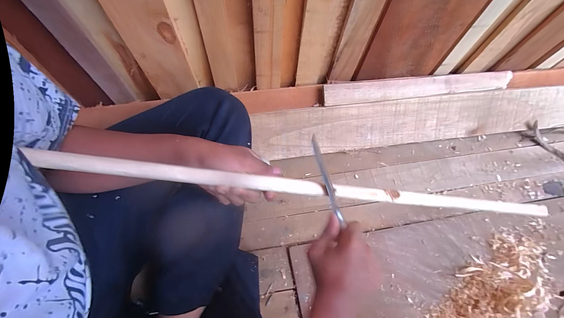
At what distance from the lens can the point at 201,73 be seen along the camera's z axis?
51.5cm

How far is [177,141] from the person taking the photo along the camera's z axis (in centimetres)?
34.0

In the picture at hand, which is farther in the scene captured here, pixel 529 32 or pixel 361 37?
pixel 529 32

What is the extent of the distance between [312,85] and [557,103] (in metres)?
0.699

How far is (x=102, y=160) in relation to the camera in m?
0.278

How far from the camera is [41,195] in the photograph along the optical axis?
26.0cm

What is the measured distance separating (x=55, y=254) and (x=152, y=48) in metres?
0.346

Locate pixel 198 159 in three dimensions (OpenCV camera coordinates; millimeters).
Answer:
(-115, 1, 327)

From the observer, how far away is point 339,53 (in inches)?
20.79

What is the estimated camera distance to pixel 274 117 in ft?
1.865

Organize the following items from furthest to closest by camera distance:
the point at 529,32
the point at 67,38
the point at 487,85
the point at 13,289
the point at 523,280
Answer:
the point at 487,85 > the point at 529,32 > the point at 523,280 > the point at 67,38 > the point at 13,289

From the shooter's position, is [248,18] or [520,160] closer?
[248,18]

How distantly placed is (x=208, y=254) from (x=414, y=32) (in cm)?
61.0

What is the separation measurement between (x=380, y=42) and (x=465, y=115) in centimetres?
33.7

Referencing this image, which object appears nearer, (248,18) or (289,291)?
(248,18)

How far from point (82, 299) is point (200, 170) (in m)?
0.186

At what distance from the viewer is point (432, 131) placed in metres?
0.644

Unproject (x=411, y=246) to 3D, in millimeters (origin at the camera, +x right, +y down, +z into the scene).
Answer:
(296, 199, 545)

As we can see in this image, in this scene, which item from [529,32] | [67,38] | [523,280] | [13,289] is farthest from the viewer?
[529,32]

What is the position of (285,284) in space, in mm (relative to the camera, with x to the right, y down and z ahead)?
(7, 267, 510)

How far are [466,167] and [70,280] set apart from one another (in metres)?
0.828

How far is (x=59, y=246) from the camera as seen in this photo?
0.245 metres

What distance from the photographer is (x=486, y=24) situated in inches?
20.15
